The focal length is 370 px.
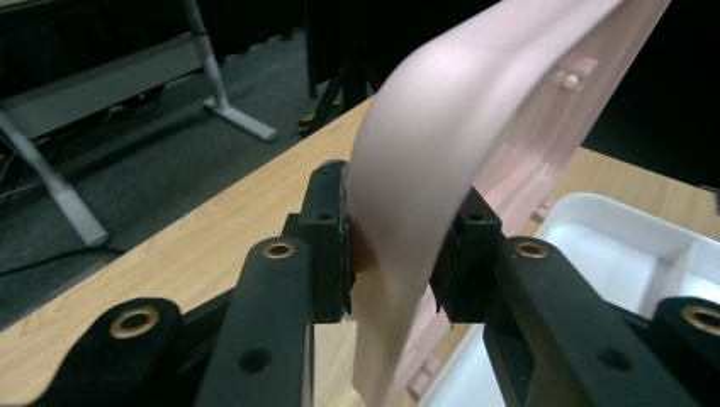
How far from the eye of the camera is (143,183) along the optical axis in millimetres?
1495

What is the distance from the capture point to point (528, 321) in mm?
64

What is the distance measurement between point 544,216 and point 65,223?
5.325ft

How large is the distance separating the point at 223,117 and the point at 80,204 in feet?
2.406

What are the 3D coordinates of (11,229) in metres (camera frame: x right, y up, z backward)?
(-1.261, -0.094, -1.322)

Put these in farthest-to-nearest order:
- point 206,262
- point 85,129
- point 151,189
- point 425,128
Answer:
1. point 85,129
2. point 151,189
3. point 206,262
4. point 425,128

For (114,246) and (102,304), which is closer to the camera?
(102,304)

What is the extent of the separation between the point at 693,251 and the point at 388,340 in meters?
0.242

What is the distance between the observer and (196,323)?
0.225 ft

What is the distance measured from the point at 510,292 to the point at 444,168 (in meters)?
0.028

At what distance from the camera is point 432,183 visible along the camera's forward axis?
72 millimetres

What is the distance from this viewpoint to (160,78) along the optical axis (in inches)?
62.46

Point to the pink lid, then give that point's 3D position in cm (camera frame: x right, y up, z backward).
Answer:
[442,109], at (1.6, 1.8, -7.1)

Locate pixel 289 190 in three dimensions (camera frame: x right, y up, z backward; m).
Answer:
(-0.090, 0.017, -0.469)

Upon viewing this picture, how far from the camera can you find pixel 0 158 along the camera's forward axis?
148.5 centimetres

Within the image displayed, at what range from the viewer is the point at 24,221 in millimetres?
1352

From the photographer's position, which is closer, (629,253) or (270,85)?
(629,253)

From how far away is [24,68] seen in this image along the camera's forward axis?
128.9 cm
